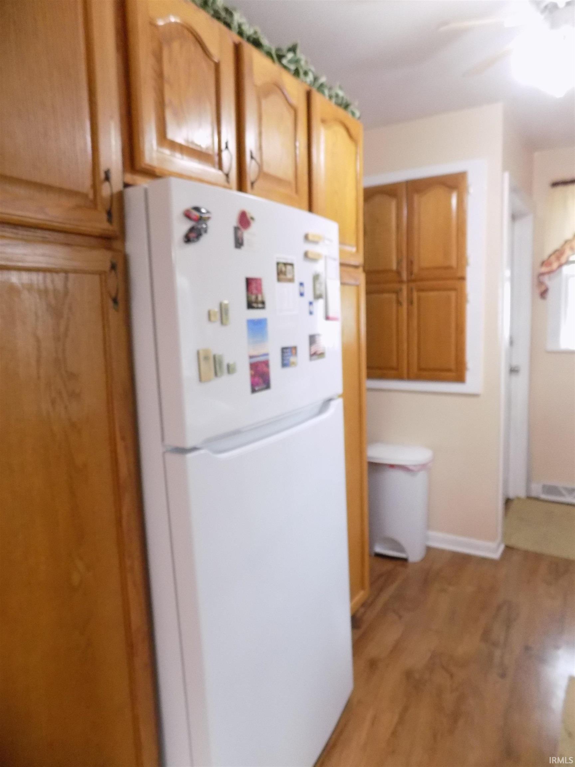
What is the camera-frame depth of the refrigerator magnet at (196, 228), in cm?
106.9
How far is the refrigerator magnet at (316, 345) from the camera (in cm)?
149.8
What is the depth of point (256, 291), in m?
1.23
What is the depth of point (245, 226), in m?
1.18
